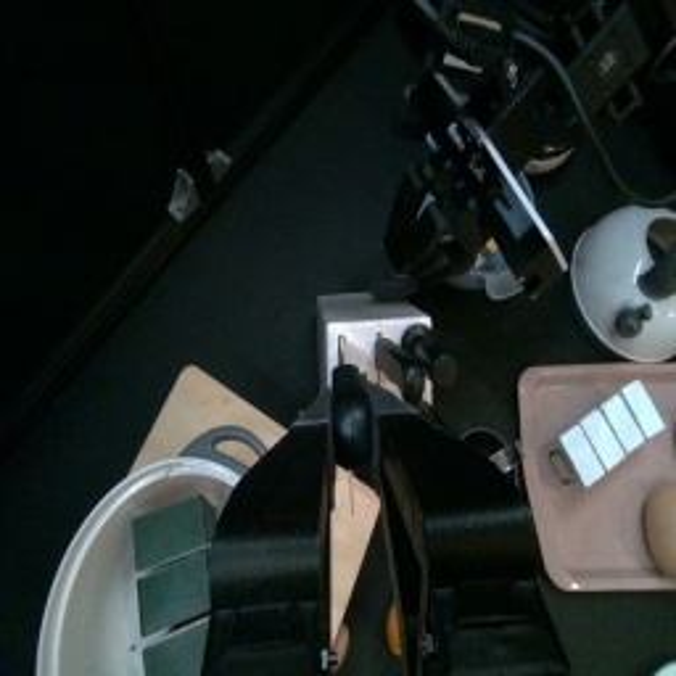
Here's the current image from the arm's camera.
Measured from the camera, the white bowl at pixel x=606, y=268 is 386 mm away.
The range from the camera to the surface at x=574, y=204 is 460 mm.
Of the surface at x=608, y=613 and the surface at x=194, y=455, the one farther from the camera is the surface at x=608, y=613.
